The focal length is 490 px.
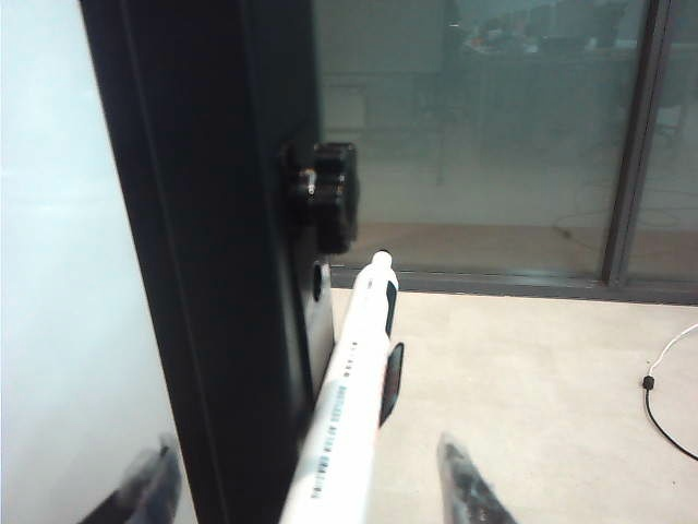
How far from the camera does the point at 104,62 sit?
82mm

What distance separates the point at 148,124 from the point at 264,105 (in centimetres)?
2.1

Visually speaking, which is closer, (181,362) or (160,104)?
(160,104)

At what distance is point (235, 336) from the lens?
0.10 metres

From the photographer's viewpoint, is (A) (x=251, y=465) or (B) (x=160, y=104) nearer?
(B) (x=160, y=104)

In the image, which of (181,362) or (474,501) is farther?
(181,362)

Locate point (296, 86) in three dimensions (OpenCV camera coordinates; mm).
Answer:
(-11, -31, 89)

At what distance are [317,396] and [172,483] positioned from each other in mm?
37

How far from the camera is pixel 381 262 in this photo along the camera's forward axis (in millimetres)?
169

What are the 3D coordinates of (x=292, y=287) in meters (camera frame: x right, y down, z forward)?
(-0.012, 0.005, 0.098)

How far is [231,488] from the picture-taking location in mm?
118

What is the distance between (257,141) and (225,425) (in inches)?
2.55

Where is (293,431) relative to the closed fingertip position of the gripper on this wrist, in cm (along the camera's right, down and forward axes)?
(-0.4, 0.0, 1.2)

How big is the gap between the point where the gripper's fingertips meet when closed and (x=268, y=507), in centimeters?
3.3

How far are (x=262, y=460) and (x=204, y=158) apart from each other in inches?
2.71

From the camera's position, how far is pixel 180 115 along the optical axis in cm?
7.8

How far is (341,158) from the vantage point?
0.09 meters

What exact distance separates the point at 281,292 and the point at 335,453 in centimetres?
3.2

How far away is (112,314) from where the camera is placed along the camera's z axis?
0.412ft

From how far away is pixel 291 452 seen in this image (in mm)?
110

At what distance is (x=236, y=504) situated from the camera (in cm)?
12.0

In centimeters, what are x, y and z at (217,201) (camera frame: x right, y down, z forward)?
(-2.4, -1.0, 8.6)

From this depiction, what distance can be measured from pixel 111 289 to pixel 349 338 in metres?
0.06

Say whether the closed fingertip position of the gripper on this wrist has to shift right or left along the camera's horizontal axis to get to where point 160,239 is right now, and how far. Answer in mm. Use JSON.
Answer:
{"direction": "left", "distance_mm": 28}
